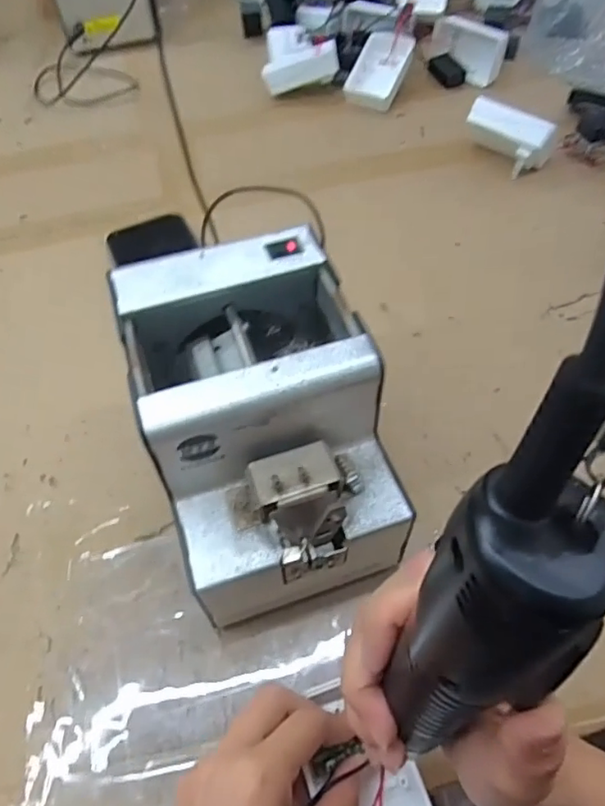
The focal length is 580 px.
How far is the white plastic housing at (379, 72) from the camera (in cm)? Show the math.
Edges: (403, 34), (366, 108)
Physical size ≈ 9.9 cm
Size in pixels = sqrt((403 - 366)^2 + (108 - 34)^2) = 83 px
Distance = focal length * physical size / size in pixels = 580 * 9.9 / 83 = 69.2 cm
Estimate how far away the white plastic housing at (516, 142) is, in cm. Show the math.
Edges: (465, 120), (551, 155)
Physical size ≈ 9.7 cm
Size in pixels = sqrt((551 - 465)^2 + (155 - 120)^2) = 93 px
Distance = focal length * physical size / size in pixels = 580 * 9.7 / 93 = 60.5 cm
